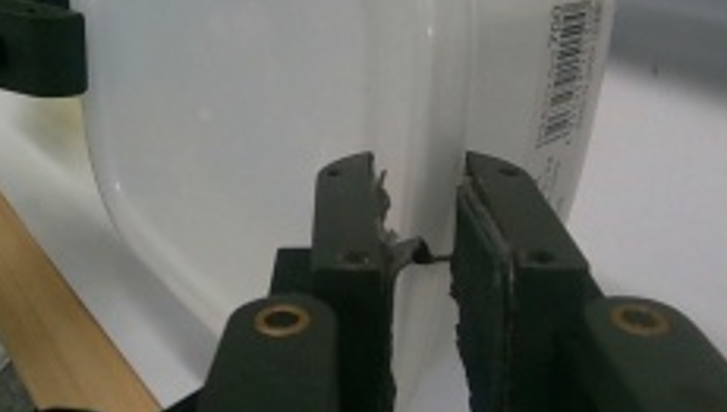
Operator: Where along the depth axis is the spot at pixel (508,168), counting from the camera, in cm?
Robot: approximately 9.9 cm
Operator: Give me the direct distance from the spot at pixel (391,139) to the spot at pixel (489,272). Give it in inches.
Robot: approximately 1.3 in
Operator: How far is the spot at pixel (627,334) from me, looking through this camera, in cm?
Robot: approximately 6.9 cm
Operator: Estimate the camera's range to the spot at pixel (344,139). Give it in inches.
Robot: approximately 4.9 in
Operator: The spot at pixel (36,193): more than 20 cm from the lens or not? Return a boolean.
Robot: true
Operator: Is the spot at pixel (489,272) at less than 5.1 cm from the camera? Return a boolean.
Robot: false
